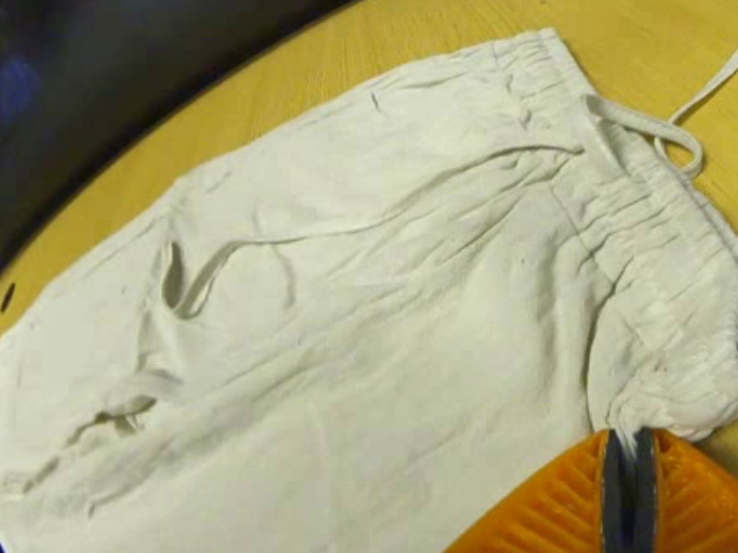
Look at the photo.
how far apart the gathered waist @ column 701, row 305 and the surface at column 480, row 142
[A] 332 mm
[B] 156 mm
B
how far apart the drawstring @ column 670, row 126 and the surface at column 709, row 343
[A] 191 mm
[B] 126 mm
B
how far apart the surface at column 335, row 8 and the surface at column 707, row 225
[A] 248 mm
[B] 536 mm
B
how far apart the surface at column 529, row 178 and the surface at column 366, row 56
[A] 511 mm
[B] 989 mm
[C] 1915 mm
[D] 264 mm
D
Tell me which of the gathered waist @ column 701, row 305 and the drawstring @ column 670, row 126 sits nearer to the lens.
[A] the drawstring
[B] the gathered waist
B
Where along the depth axis is the surface at column 366, row 56, counting from the camera?
[A] 417 mm
[B] 200 mm
[C] 96 mm
A
How far from the camera would you say the surface at column 707, row 225 is?
[A] 292 mm
[B] 158 mm
B
distance camera the surface at column 709, row 343
[A] 63 mm
[B] 132 mm
B
